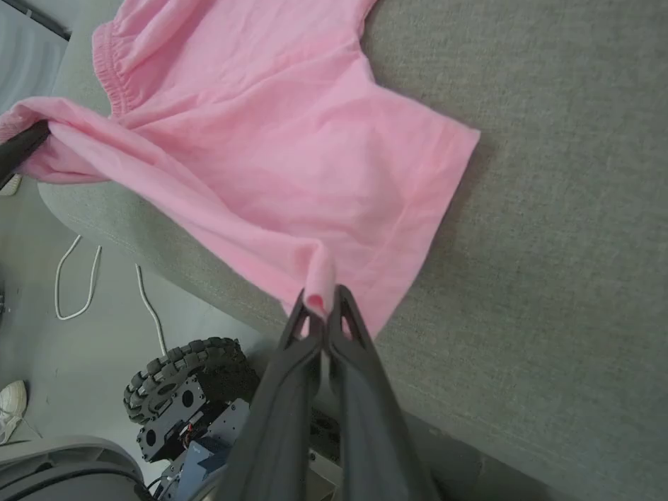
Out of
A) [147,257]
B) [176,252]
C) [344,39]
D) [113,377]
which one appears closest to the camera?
[344,39]

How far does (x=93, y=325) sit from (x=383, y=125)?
1.118m

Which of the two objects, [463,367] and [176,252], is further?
[176,252]

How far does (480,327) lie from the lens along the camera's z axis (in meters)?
0.157

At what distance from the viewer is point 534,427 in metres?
0.144

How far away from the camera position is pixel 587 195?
138 millimetres

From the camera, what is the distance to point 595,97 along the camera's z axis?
138 mm

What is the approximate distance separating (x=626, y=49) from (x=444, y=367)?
0.151 m

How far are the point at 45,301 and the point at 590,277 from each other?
4.992 feet

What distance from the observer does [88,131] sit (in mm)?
236

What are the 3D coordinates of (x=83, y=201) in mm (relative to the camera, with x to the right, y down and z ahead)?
(-274, -54, 370)

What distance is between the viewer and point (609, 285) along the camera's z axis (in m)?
0.133

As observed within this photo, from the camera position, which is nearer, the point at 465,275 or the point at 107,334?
the point at 465,275

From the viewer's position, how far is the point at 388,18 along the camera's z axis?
184 millimetres

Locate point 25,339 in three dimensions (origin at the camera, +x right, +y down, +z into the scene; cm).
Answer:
(-111.7, 32.2, 120.4)

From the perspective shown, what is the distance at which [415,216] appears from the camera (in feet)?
0.541

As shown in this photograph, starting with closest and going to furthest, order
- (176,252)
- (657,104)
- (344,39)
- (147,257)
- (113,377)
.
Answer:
(657,104) < (344,39) < (176,252) < (147,257) < (113,377)

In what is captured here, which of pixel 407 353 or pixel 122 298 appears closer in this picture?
pixel 407 353

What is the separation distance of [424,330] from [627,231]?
0.090 meters

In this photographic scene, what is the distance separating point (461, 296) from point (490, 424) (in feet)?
0.186

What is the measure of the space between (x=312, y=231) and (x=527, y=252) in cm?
10.2

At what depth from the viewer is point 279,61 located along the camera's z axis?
0.212m

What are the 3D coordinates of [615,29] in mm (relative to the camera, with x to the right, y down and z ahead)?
(113, -89, 136)
